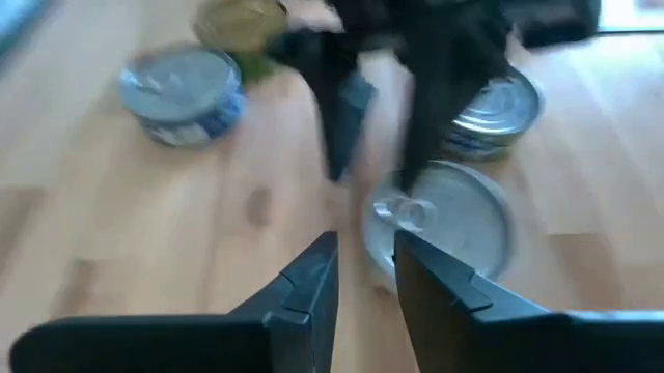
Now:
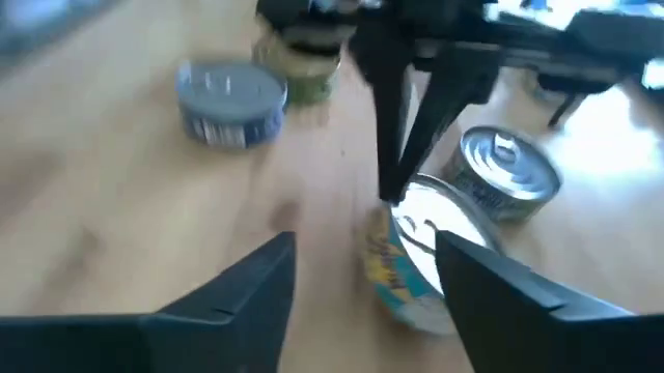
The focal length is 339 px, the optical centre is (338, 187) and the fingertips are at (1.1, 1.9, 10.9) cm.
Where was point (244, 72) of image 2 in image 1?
[189, 59]
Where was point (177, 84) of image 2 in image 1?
[123, 94]
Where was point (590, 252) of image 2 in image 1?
[579, 173]
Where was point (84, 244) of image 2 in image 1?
[82, 273]
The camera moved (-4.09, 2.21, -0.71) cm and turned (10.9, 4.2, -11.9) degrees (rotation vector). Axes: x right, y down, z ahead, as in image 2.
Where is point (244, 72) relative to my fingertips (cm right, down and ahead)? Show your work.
In image 1: (189, 59)
Lens distortion: small
Corrected for the turn = (189, 59) rotated by (-10.9, -4.2, 11.9) degrees = (191, 96)
Parallax in x = 191 − 244 = -53 px
Pixels from centre = 191 − 338 = -147 px
Depth = (focal length × move right − pixels from centre × move ahead) ÷ parallax = (339 × (-4.09) − (-147) × (-0.71)) ÷ (-53) = (-1386.51 − 104.37) ÷ (-53) = -1490.88 ÷ (-53) = 28.1 cm
Right of the camera = (x − centre x) × depth ÷ focal length = (244 − 338) × 28.1 ÷ 339 = -7.8 cm
Down from the camera = (y − centre y) × depth ÷ focal length = (72 − 187) × 28.1 ÷ 339 = -9.5 cm
From the fingertips = (right, down, depth) − fingertips = (-7.8, -9.5, 28.1) − (1.1, 1.9, 10.9) = (-8.9, -11.4, 17.2) cm
Between the fingers? no
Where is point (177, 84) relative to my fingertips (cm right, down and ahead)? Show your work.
In image 1: (123, 94)
Lens distortion: small
Corrected for the turn = (123, 94) rotated by (-10.9, -4.2, 11.9) degrees = (115, 113)
Parallax in x = 115 − 177 = -62 px
Pixels from centre = 115 − 338 = -223 px
Depth = (focal length × move right − pixels from centre × move ahead) ÷ parallax = (339 × (-4.09) − (-223) × (-0.71)) ÷ (-62) = (-1386.51 − 158.33) ÷ (-62) = -1544.84 ÷ (-62) = 24.9 cm
Right of the camera ≈ -12.0 cm
Down from the camera ≈ -7.7 cm
From the fingertips = (right, down, depth) − fingertips = (-12.0, -7.7, 24.9) − (1.1, 1.9, 10.9) = (-13.1, -9.6, 14.0) cm
Between the fingers? no
